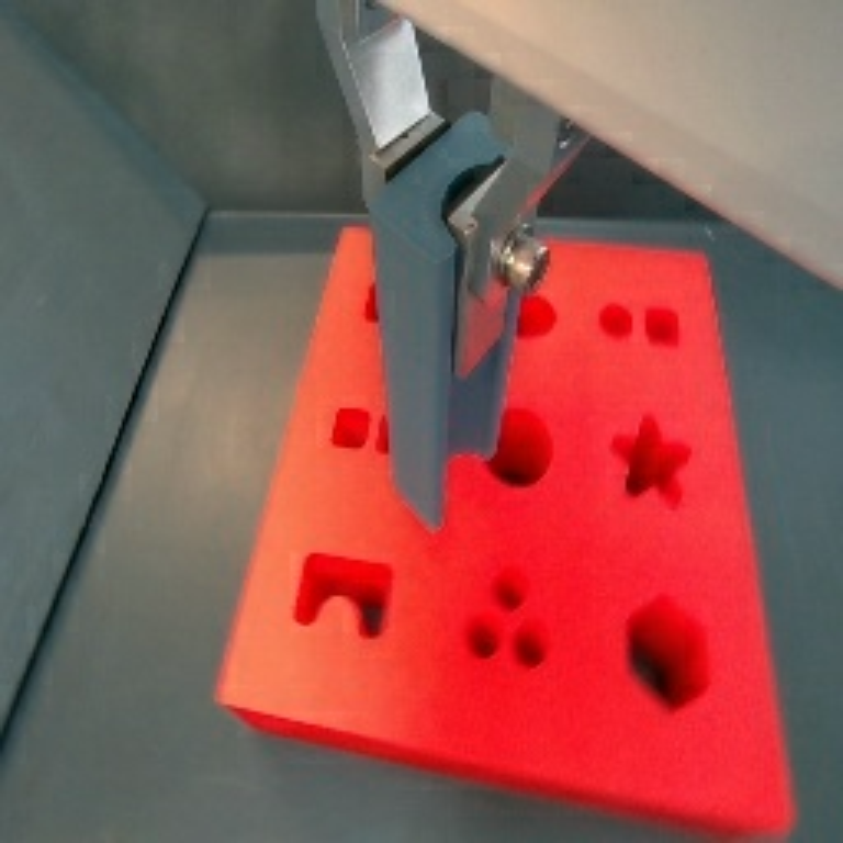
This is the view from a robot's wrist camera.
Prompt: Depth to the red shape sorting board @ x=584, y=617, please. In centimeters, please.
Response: 22.2

